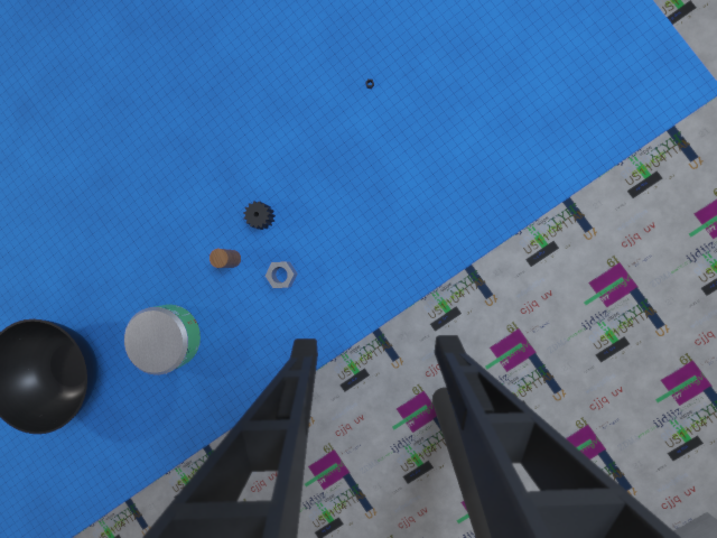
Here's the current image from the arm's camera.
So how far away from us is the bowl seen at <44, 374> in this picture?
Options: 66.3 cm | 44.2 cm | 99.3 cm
44.2 cm
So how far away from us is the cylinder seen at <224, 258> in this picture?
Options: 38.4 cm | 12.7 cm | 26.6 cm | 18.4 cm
38.4 cm
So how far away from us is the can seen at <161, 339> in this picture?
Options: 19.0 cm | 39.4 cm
39.4 cm
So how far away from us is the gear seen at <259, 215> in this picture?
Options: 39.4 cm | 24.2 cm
39.4 cm
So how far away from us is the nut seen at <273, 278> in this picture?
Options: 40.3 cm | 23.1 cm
40.3 cm
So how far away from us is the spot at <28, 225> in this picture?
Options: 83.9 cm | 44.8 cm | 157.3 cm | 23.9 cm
44.8 cm
